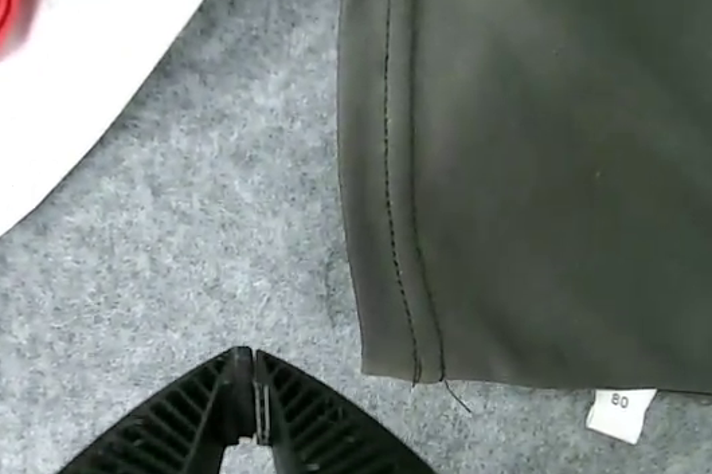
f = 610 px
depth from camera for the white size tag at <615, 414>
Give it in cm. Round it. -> 17
